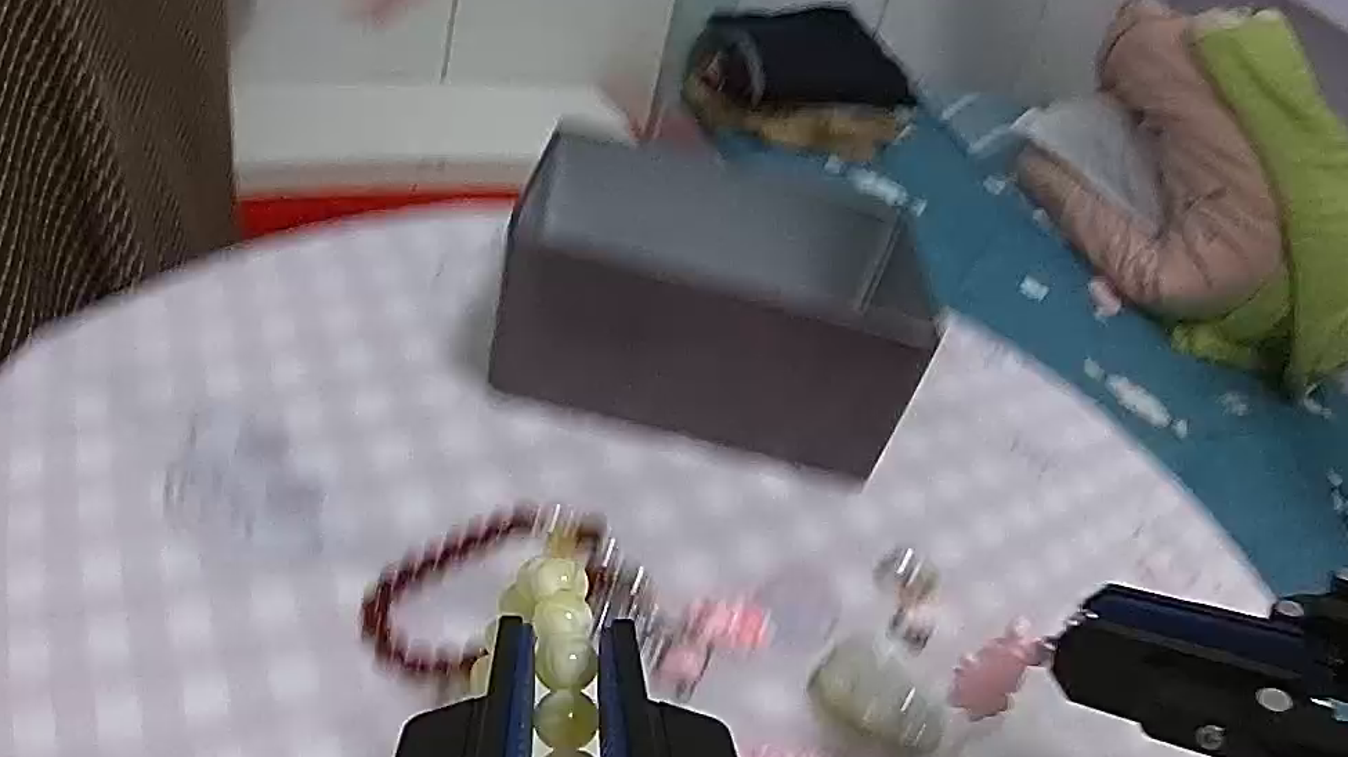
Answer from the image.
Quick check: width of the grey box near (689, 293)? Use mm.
It measures about 138 millimetres.
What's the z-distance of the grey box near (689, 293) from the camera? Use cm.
About 25.5 centimetres.
